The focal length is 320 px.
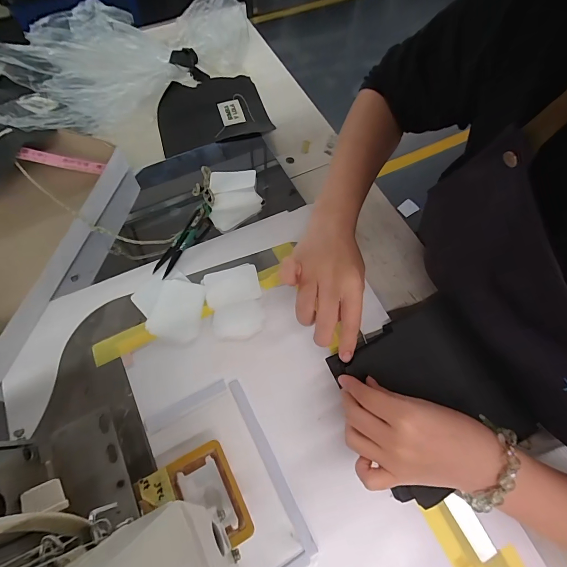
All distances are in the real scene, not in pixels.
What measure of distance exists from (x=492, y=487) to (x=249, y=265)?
11.62 inches

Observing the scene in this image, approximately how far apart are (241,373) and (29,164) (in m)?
0.360

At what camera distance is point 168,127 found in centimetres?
49.0

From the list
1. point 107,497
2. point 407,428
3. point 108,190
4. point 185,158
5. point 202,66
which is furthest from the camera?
point 202,66

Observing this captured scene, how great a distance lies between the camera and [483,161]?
0.246 meters

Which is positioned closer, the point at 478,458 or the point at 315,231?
the point at 478,458

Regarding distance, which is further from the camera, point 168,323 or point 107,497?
point 168,323

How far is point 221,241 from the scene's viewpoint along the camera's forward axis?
39.7 centimetres

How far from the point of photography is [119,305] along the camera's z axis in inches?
14.12

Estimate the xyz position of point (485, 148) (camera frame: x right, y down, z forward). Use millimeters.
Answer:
(146, -98, 234)

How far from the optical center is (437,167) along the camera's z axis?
147.4 centimetres

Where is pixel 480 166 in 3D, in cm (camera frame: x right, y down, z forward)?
(15.4, -9.1, 25.3)

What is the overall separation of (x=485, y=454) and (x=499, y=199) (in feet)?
0.640

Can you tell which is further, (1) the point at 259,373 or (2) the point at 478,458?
(1) the point at 259,373

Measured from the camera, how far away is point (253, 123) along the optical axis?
0.494 m

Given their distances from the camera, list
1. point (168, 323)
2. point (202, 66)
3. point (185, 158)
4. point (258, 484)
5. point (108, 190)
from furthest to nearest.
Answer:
point (202, 66) > point (185, 158) > point (108, 190) > point (168, 323) > point (258, 484)

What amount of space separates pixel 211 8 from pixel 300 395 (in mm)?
587

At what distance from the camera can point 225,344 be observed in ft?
1.141

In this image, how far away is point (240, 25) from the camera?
20.32 inches

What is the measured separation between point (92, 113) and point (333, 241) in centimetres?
35.5

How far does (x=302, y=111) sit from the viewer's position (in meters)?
0.506

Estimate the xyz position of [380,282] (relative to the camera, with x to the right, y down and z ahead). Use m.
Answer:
(0.122, -0.001, 0.408)

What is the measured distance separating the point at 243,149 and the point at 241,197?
0.099 metres
